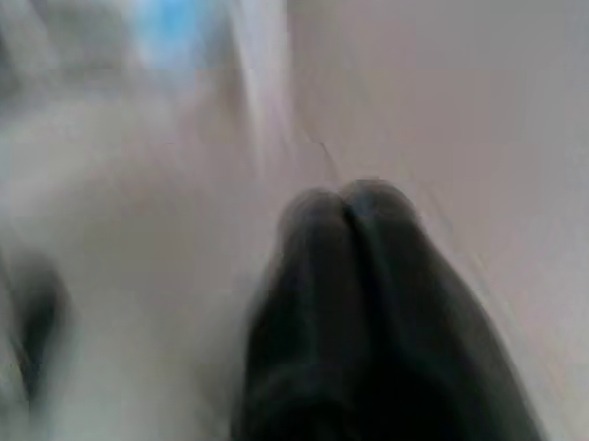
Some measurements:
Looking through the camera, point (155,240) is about 0.767 metres away.
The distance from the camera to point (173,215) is 0.769 metres.
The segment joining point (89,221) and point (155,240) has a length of 0.113 metres.
